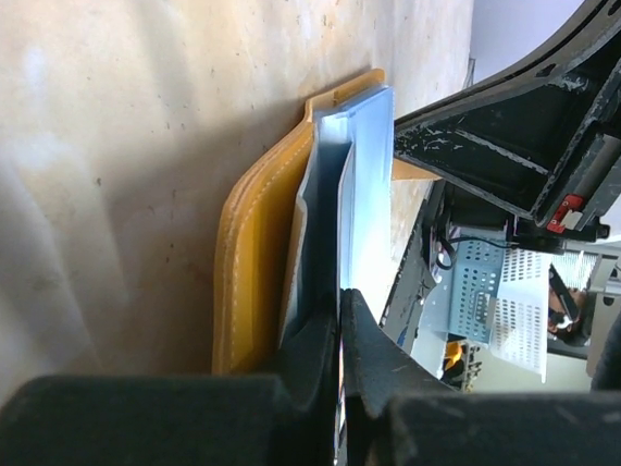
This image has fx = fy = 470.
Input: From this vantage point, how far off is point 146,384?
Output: 3.5 cm.
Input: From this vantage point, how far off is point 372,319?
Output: 11.6 cm.
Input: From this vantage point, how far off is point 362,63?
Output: 19.2 cm.
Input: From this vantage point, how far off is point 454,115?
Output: 21.6 cm.
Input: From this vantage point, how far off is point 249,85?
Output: 11.2 cm.
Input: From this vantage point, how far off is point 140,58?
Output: 7.9 cm.
